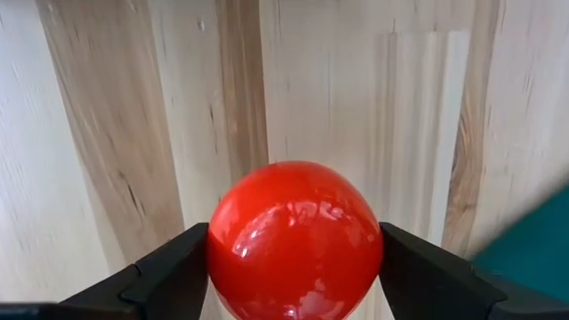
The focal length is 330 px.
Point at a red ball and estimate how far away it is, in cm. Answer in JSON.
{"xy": [294, 242], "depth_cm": 8.8}
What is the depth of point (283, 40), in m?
0.135
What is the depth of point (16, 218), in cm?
16.1
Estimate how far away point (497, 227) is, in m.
0.168
